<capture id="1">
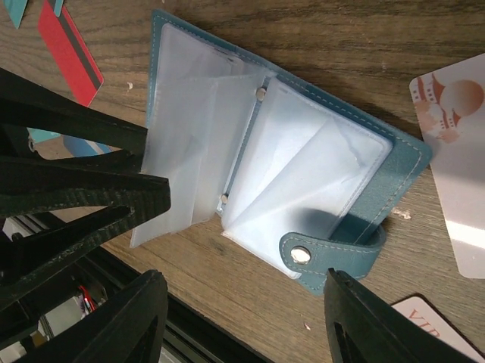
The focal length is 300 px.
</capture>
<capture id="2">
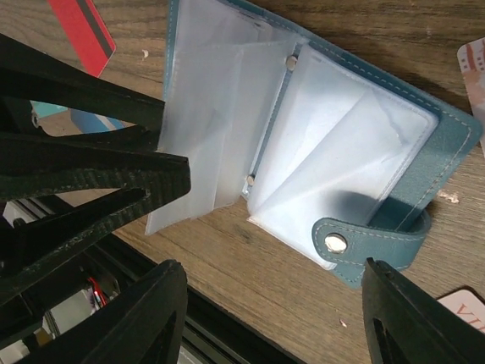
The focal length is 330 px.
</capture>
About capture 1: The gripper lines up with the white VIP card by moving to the right.
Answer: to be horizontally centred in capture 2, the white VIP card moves left.
